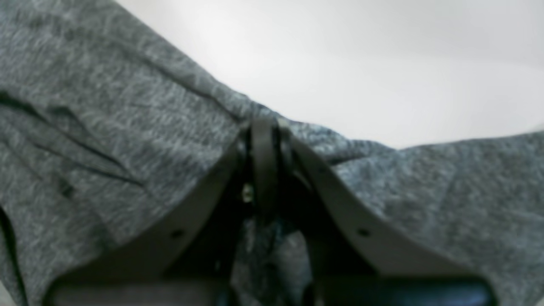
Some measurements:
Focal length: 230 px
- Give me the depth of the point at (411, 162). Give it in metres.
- 0.112 metres
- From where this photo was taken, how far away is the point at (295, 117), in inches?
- 5.2 inches
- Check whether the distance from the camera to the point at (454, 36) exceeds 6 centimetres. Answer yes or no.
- Yes
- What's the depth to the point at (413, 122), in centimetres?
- 12.5 centimetres
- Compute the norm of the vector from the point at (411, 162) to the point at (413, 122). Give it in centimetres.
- 2.7 centimetres
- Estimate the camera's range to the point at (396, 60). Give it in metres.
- 0.127 metres
